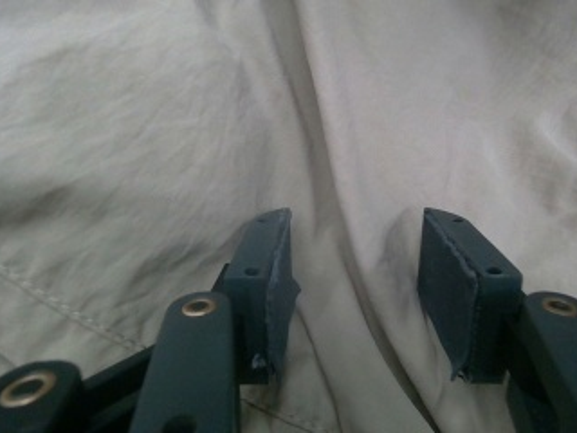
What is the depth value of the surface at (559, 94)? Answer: 16.1 cm.
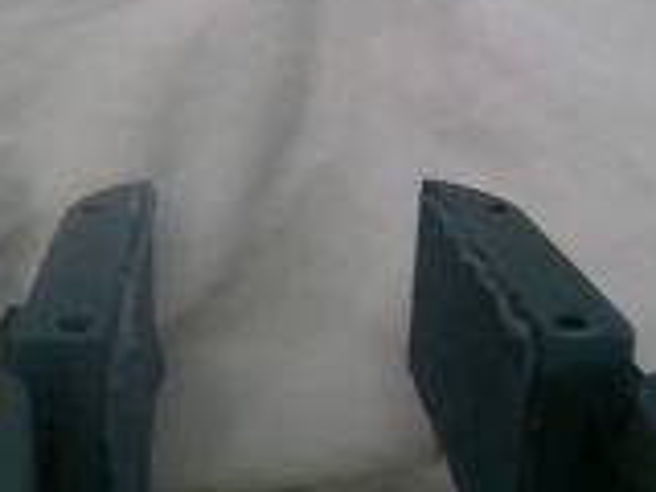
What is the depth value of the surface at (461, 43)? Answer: 13.3 cm.
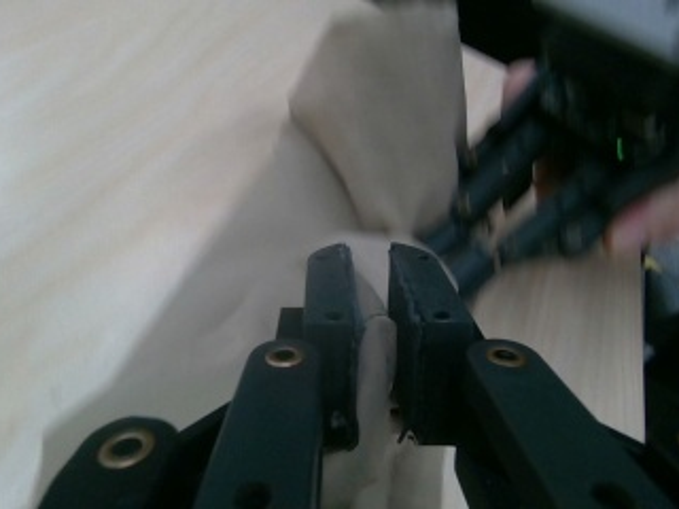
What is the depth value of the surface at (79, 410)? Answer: 16.3 cm.
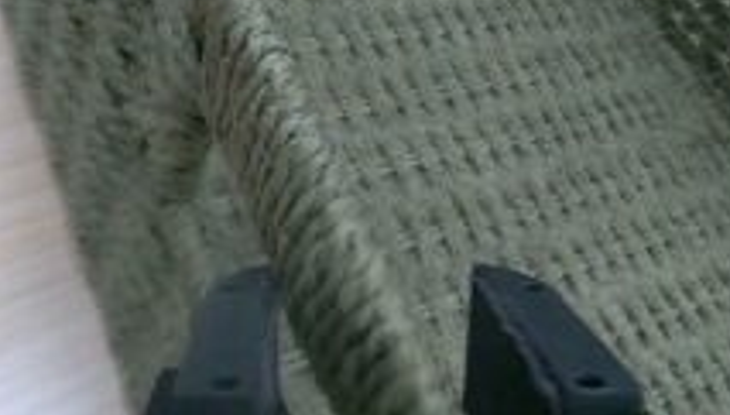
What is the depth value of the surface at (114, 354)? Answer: 18.3 cm.
